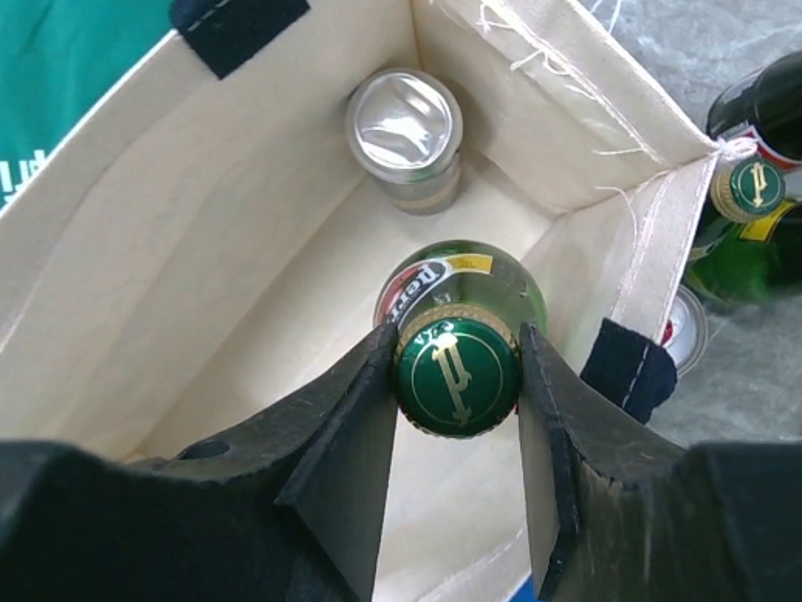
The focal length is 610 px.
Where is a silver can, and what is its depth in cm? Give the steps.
Location: (403, 115)
Edges: (346, 137), (459, 145)
Span in the image = √((459 − 346)² + (145 − 137)²) = 113 px
Actual span ≈ 5.3 cm
Distance from the camera = focal length × actual span ÷ span in the image = 610 × 5.3 ÷ 113 = 28.6 cm
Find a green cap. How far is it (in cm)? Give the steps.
Location: (748, 189)
Edges: (715, 204), (782, 177)
Span in the image = √((782 − 715)² + (204 − 177)²) = 72 px
Actual span ≈ 3.0 cm
Distance from the camera = focal length × actual span ÷ span in the image = 610 × 3.0 ÷ 72 = 25.4 cm
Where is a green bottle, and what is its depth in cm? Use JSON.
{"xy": [788, 251], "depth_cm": 32.0}
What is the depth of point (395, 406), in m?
0.093
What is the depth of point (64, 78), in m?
0.364
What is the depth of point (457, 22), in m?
0.246
